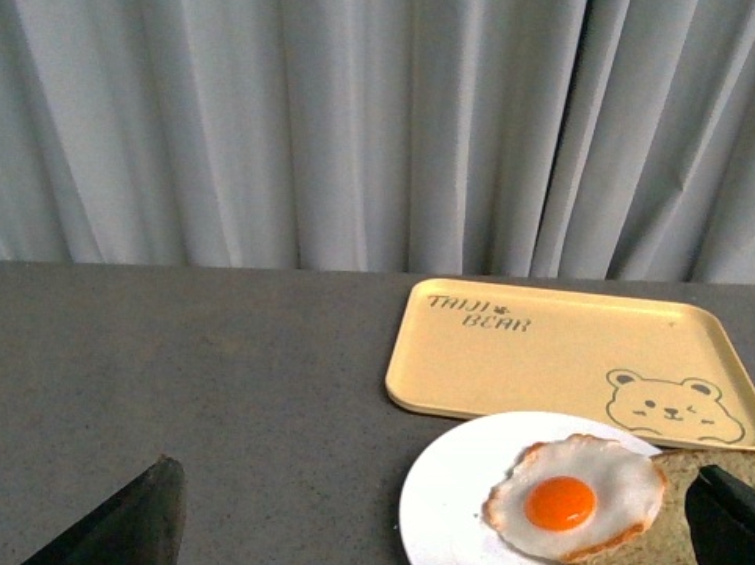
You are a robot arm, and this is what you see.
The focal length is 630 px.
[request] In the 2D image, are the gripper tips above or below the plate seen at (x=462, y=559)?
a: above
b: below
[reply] a
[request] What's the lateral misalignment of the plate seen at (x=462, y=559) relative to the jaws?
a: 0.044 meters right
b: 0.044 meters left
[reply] a
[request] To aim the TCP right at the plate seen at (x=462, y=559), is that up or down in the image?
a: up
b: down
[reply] b
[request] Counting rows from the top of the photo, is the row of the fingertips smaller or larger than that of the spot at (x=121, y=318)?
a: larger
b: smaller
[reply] a
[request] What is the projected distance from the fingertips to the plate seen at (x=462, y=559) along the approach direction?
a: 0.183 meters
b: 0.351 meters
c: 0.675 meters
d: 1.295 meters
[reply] a
